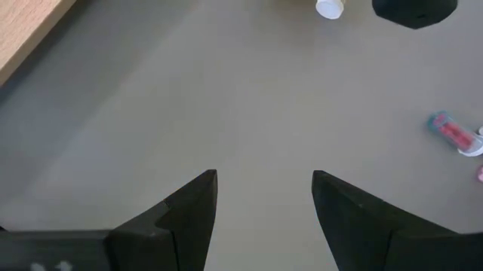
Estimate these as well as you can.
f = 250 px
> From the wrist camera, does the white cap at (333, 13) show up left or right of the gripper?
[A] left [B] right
[B]
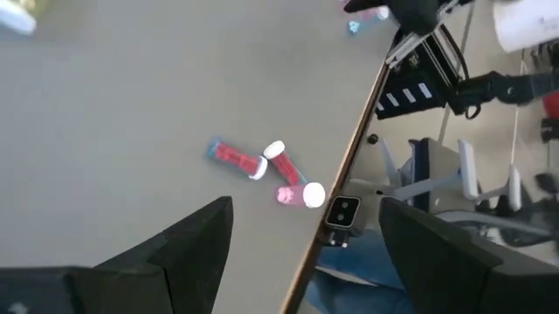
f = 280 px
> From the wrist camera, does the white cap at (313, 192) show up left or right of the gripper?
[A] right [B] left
[A]
